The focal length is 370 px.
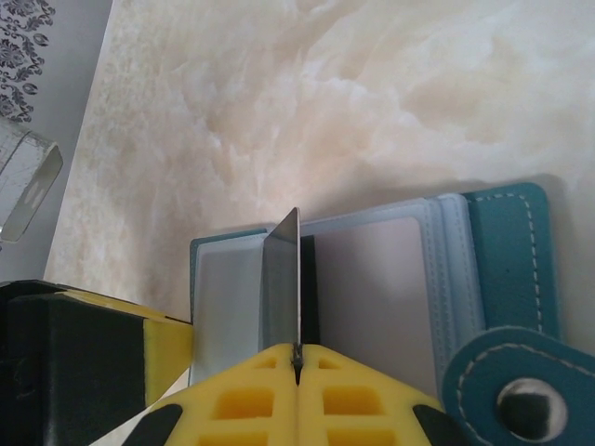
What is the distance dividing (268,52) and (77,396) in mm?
167

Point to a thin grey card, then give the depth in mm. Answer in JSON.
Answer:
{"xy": [284, 279], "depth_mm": 117}

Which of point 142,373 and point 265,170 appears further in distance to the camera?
point 265,170

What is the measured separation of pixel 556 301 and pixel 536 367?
0.65 inches

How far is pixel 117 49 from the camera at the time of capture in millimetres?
352

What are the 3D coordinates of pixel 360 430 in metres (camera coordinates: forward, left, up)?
(0.057, -0.010, -0.032)

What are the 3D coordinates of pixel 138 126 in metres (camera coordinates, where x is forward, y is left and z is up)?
(0.284, 0.124, 0.078)

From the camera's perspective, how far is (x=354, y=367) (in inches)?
3.02

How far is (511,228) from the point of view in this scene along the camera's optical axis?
9.2 cm

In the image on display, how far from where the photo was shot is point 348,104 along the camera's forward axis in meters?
0.138

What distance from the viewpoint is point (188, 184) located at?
0.216 metres

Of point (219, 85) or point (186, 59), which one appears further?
point (186, 59)

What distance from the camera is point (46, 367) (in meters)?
0.129

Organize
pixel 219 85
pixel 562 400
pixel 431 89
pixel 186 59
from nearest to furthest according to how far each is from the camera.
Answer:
pixel 562 400 → pixel 431 89 → pixel 219 85 → pixel 186 59

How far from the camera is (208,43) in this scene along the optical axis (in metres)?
0.222

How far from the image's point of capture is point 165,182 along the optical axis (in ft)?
0.779

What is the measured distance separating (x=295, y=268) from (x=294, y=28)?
119 millimetres

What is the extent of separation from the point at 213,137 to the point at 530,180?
158 millimetres
